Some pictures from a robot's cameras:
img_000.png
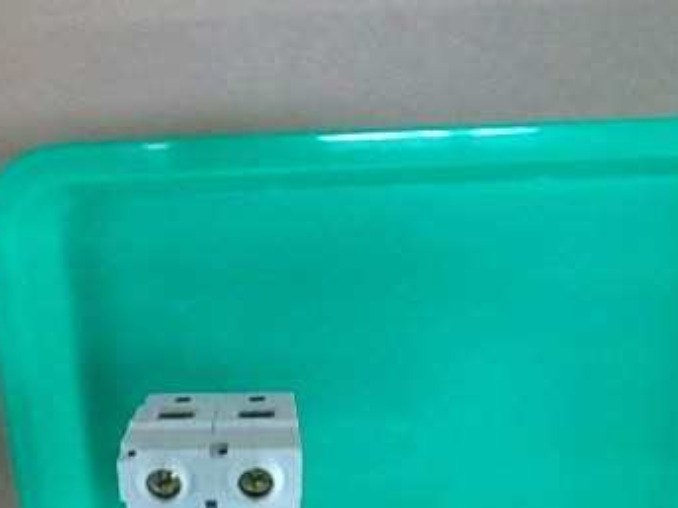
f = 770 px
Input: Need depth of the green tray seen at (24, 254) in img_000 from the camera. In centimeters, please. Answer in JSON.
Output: {"estimate_cm": 28.8}
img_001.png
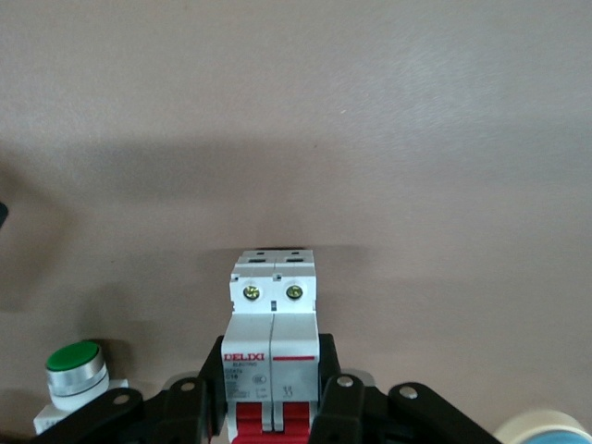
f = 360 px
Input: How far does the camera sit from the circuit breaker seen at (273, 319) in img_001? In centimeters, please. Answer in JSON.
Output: {"estimate_cm": 14.7}
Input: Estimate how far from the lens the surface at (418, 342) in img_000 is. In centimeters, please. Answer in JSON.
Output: {"estimate_cm": 33.8}
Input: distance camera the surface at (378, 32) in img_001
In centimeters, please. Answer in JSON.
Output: {"estimate_cm": 16.9}
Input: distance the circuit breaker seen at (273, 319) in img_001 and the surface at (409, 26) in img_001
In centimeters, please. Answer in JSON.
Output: {"estimate_cm": 14.8}
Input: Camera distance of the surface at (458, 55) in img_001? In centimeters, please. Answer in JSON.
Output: {"estimate_cm": 17.1}
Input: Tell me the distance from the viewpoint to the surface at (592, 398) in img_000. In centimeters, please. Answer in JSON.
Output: {"estimate_cm": 35.2}
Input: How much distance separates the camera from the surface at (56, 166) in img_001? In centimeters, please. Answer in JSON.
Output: {"estimate_cm": 18.4}
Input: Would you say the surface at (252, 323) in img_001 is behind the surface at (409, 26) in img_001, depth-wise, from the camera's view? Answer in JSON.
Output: {"estimate": false}
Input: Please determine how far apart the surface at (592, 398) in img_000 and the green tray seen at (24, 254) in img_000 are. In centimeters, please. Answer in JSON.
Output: {"estimate_cm": 25.3}
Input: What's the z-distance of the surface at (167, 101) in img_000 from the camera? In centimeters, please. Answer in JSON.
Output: {"estimate_cm": 30.7}
